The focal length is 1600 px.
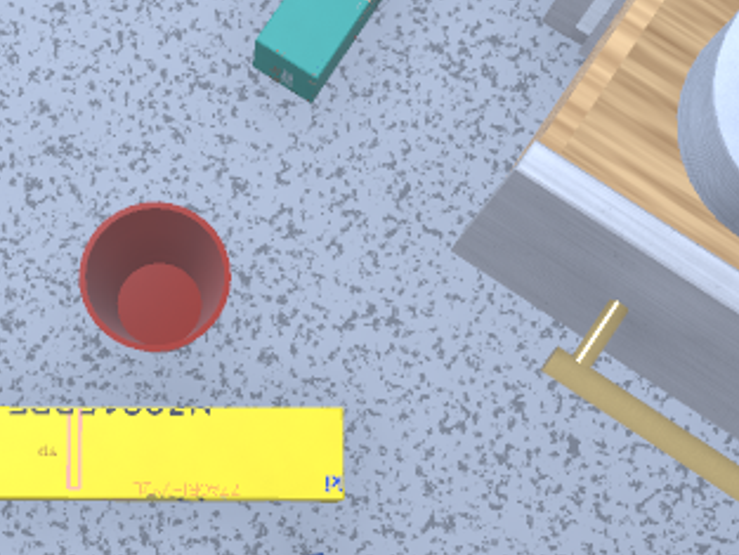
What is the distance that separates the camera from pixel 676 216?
0.673 meters

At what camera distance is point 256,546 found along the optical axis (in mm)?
807

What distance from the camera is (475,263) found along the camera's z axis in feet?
2.153

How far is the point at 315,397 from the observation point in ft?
2.700

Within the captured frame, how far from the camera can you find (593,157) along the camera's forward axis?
26.53 inches

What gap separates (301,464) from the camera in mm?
777

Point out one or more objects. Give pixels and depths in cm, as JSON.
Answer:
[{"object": "cup", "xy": [154, 277], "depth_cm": 82.1}]
